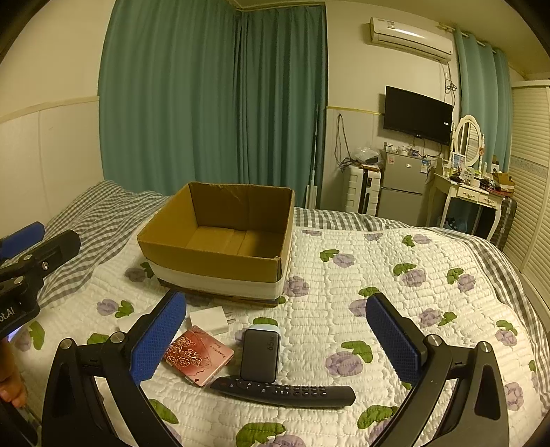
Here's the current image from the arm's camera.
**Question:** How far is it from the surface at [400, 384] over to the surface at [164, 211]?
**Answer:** 17.4 inches.

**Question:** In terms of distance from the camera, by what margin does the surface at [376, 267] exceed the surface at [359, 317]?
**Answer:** 3.3 inches.

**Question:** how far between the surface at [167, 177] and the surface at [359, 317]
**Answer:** 56.6 inches.

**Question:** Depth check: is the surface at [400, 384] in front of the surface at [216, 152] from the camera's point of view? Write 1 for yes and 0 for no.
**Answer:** 1

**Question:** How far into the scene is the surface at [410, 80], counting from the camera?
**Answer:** 56.9 inches.

